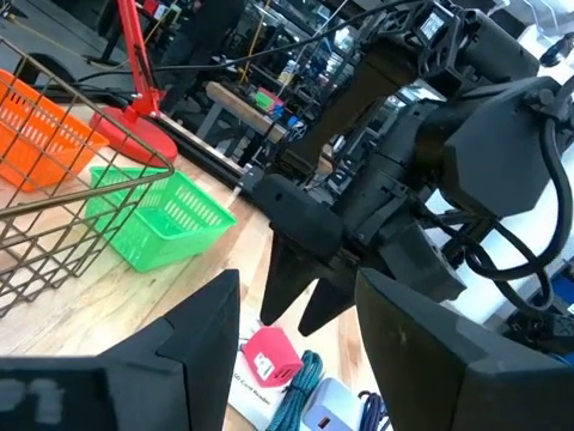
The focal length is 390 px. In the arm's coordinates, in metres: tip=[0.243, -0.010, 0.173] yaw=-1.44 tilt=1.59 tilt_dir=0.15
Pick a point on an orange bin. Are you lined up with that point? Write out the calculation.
Orange bin: at (18, 133)
Going straight down, the gripper lands: below the image
Gap right in the image ~ -0.199 m
Gap up in the image ~ 0.242 m
Image right, in the arm's axes = (cos(yaw), sin(yaw)) = (cos(-1.44), sin(-1.44)) = (0.130, -0.991)
Image up, in the arm's axes = (-sin(yaw), cos(yaw)) = (0.991, 0.130)
Move = gap right * image right + gap up * image up = -0.199 * (0.130, -0.991) + 0.242 * (0.991, 0.130) = (0.214, 0.229) m
New position = tip + move = (0.243, -0.010) + (0.214, 0.229) = (0.457, 0.219) m
Distance to move = sqrt(0.214**2 + 0.229**2) = 0.313 m
Lined up (within 0.02 m)? 0.313 >= 0.02, so no
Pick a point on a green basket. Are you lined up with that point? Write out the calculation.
Green basket: at (177, 222)
Going straight down, the gripper lands: below the image
Gap right in the image ~ -0.044 m
Gap up in the image ~ 0.378 m
Image right, in the arm's axes = (cos(yaw), sin(yaw)) = (cos(-1.44), sin(-1.44)) = (0.130, -0.991)
Image up, in the arm's axes = (-sin(yaw), cos(yaw)) = (0.991, 0.130)
Move = gap right * image right + gap up * image up = -0.044 * (0.130, -0.991) + 0.378 * (0.991, 0.130) = (0.369, 0.093) m
New position = tip + move = (0.243, -0.010) + (0.369, 0.093) = (0.612, 0.083) m
Distance to move = sqrt(0.369**2 + 0.093**2) = 0.381 m
Lined up (within 0.02 m)? 0.381 >= 0.02, so no
